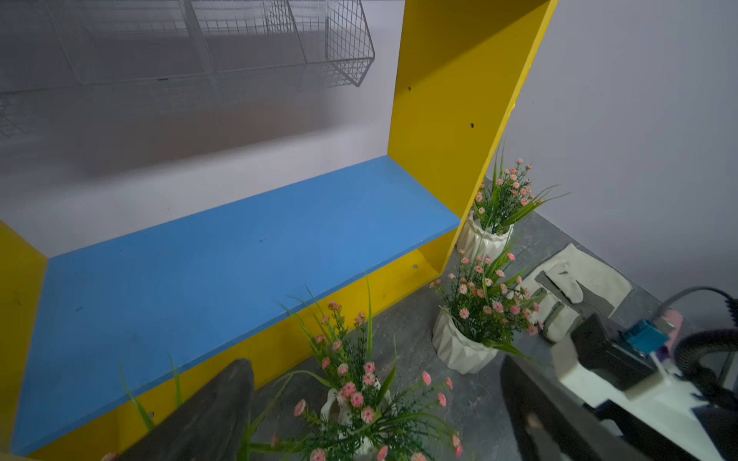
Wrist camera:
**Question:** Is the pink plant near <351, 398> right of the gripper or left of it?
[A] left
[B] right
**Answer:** [A] left

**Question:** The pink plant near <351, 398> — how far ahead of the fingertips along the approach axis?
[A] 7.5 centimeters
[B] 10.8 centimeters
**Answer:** [A] 7.5 centimeters

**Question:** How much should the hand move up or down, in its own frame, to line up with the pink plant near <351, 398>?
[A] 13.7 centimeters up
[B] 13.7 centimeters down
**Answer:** [B] 13.7 centimeters down

